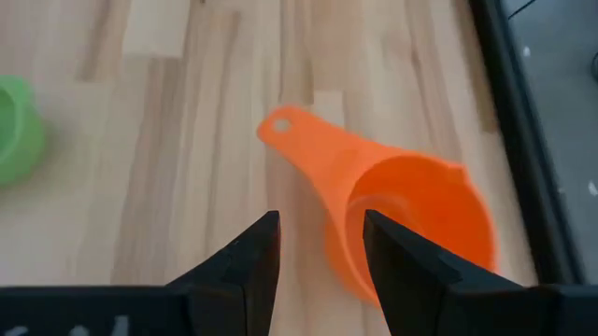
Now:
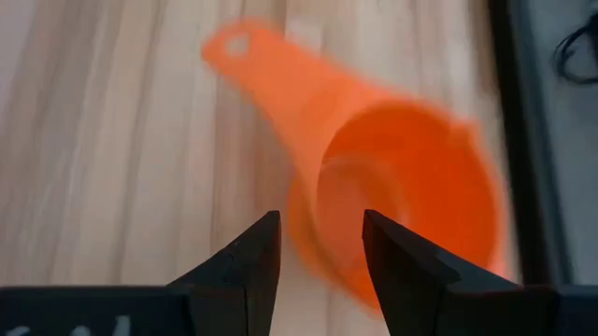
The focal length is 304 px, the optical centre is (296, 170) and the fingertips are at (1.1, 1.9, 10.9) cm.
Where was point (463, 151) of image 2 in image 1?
[461, 185]
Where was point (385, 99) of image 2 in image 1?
[392, 152]
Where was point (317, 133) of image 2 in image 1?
[343, 184]
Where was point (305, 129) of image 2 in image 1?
[334, 181]
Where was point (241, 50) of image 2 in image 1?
[284, 129]
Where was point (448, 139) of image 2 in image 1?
[447, 177]
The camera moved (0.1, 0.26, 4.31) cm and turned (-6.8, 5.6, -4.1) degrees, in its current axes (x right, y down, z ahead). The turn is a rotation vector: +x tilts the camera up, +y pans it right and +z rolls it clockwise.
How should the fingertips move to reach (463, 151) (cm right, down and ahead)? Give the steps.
Match in image 1: (461, 185)
Lens distortion: small
Corrected for the turn = (461, 185) rotated by (6.8, -5.6, 4.1) degrees = (424, 159)
Shift in x = 424 − 463 = -39 px
Pixels from centre = 424 − 296 = 128 px
Depth = (focal length × move right − pixels from centre × move ahead) ÷ shift = (304 × 0.1 − 128 × 4.31) ÷ (-39) = (30.4 − 551.68) ÷ (-39) = -521.28 ÷ (-39) = 13.4 cm
Right of the camera = (x − centre x) × depth ÷ focal length = (463 − 296) × 13.4 ÷ 304 = 7.4 cm
Down from the camera = (y − centre y) × depth ÷ focal length = (151 − 170) × 13.4 ÷ 304 = -0.8 cm
Offset = (right, down, depth) − fingertips = (7.4, -0.8, 13.4) − (1.1, 1.9, 10.9) = (6.3, -2.7, 2.5) cm
Between the fingers? no
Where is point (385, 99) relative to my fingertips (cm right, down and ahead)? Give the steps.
Match in image 1: (392, 152)
Lens distortion: small
Corrected for the turn = (392, 152) rotated by (6.8, -5.6, 4.1) degrees = (363, 122)
Shift in y = 122 − 99 = 23 px
Pixels from centre = 122 − 170 = -48 px
Depth = (focal length × move down − pixels from centre × move ahead) ÷ shift = (304 × 0.26 − (-48) × 4.31) ÷ 23 = (79.04 − (-206.88)) ÷ 23 = 285.92 ÷ 23 = 12.4 cm
Right of the camera = (x − centre x) × depth ÷ focal length = (385 − 296) × 12.4 ÷ 304 = 3.6 cm
Down from the camera = (y − centre y) × depth ÷ focal length = (99 − 170) × 12.4 ÷ 304 = -2.9 cm
Offset = (right, down, depth) − fingertips = (3.6, -2.9, 12.4) − (1.1, 1.9, 10.9) = (2.5, -4.8, 1.5) cm
Between the fingers? no
